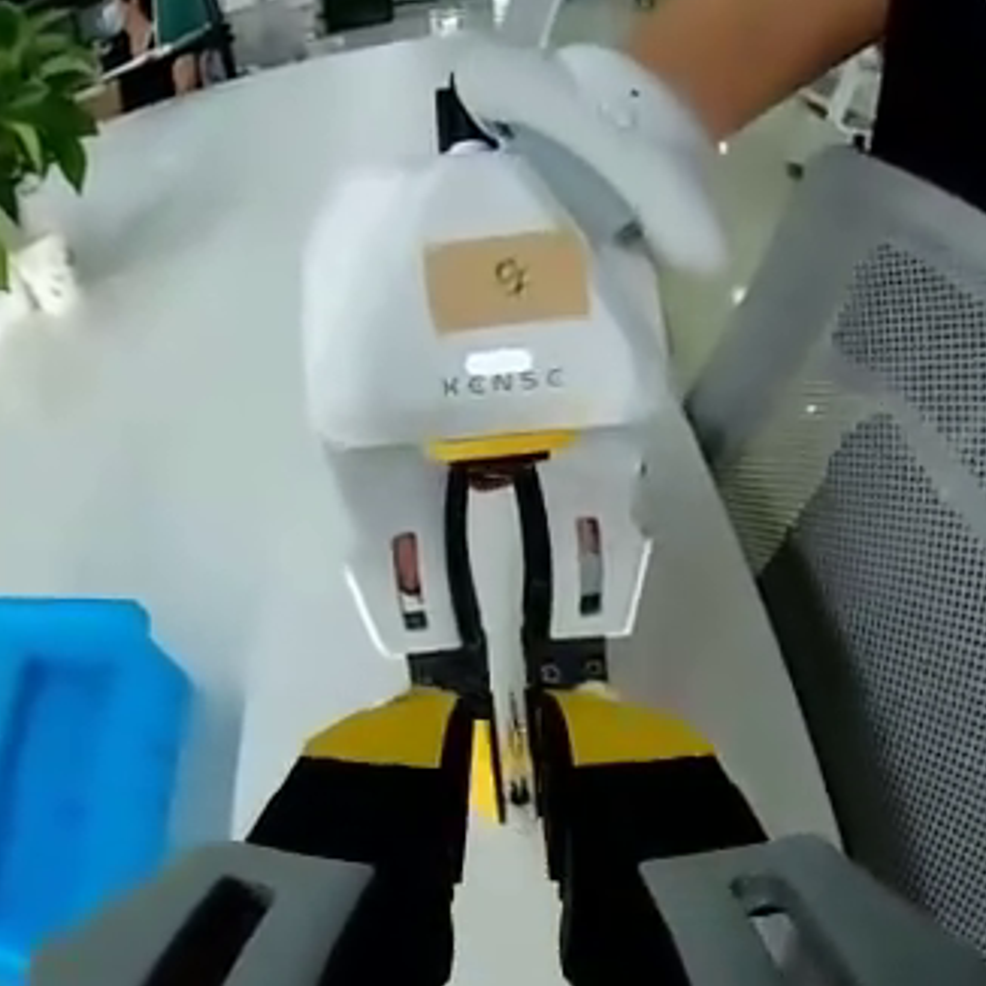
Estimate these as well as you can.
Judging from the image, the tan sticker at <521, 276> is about 0.029 metres long.
